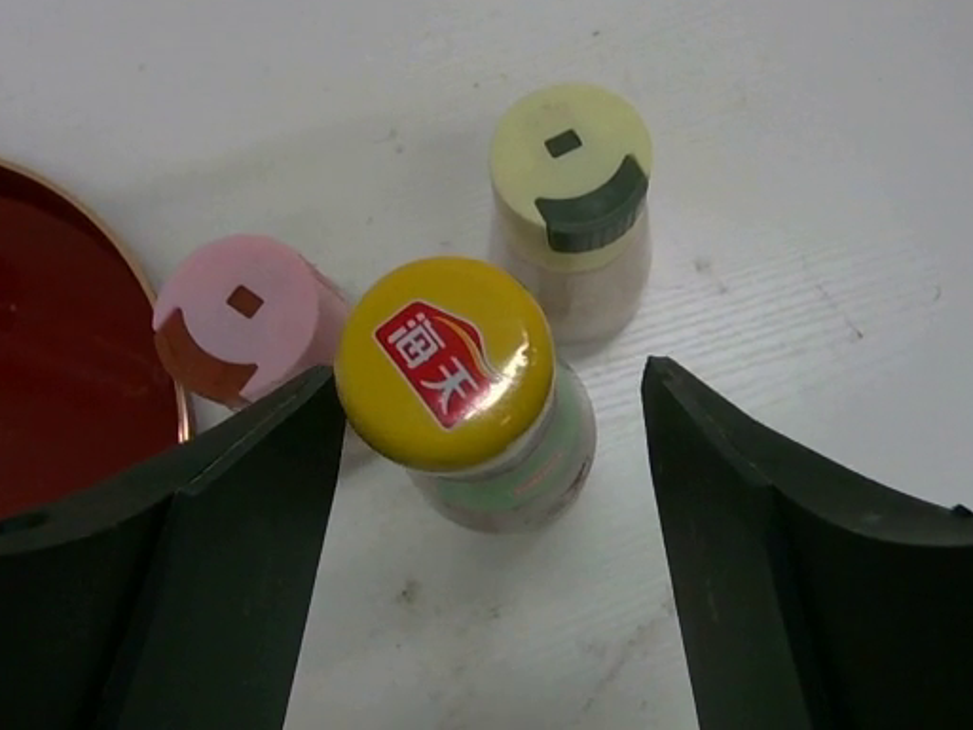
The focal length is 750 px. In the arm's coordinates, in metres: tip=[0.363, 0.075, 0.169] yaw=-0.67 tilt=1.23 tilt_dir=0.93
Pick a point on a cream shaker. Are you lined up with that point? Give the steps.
Cream shaker: pixel (568, 200)
Going straight down, the gripper lands at: (492, 378)
Offset right in the picture ≈ 0.016 m
Offset up in the picture ≈ 0.057 m
Picture right, in the arm's axes = (cos(yaw), sin(yaw)) = (cos(-0.67), sin(-0.67)) = (0.784, -0.621)
Picture up, in the arm's axes = (-sin(yaw), cos(yaw)) = (0.621, 0.784)
Move = offset right × picture right + offset up × picture up = 0.016 × (0.784, -0.621) + 0.057 × (0.621, 0.784) = (0.048, 0.035) m
New position = tip + move = (0.363, 0.075) + (0.048, 0.035) = (0.411, 0.110) m
Distance to move = √(0.048² + 0.035²) = 0.059 m
Lined up (within 0.02 m)? 0.059 ≥ 0.02, so no
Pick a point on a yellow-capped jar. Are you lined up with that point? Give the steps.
Yellow-capped jar: pixel (446, 368)
Going straight down, the gripper lands at: (492, 378)
Offset right in the picture ≈ -0.003 m
Offset up in the picture ≈ -0.005 m
Picture right, in the arm's axes = (cos(yaw), sin(yaw)) = (cos(-0.67), sin(-0.67)) = (0.784, -0.621)
Picture up, in the arm's axes = (-sin(yaw), cos(yaw)) = (0.621, 0.784)
Move = offset right × picture right + offset up × picture up = -0.003 × (0.784, -0.621) + (-0.005) × (0.621, 0.784) = (-0.005, -0.002) m
New position = tip + move = (0.363, 0.075) + (-0.005, -0.002) = (0.358, 0.073) m
Distance to move = √((-0.005)² + (-0.002)²) = 0.005 m
Lined up (within 0.02 m)? 0.005 < 0.02, so yes
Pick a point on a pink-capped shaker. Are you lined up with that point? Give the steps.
Pink-capped shaker: pixel (243, 315)
Going straight down, the gripper lands at: (492, 378)
Offset right in the picture ≈ -0.072 m
Offset up in the picture ≈ 0.028 m
Picture right, in the arm's axes = (cos(yaw), sin(yaw)) = (cos(-0.67), sin(-0.67)) = (0.784, -0.621)
Picture up, in the arm's axes = (-sin(yaw), cos(yaw)) = (0.621, 0.784)
Move = offset right × picture right + offset up × picture up = -0.072 × (0.784, -0.621) + 0.028 × (0.621, 0.784) = (-0.039, 0.067) m
New position = tip + move = (0.363, 0.075) + (-0.039, 0.067) = (0.324, 0.142) m
Distance to move = √((-0.039)² + 0.067²) = 0.078 m
Lined up (within 0.02 m)? 0.078 ≥ 0.02, so no
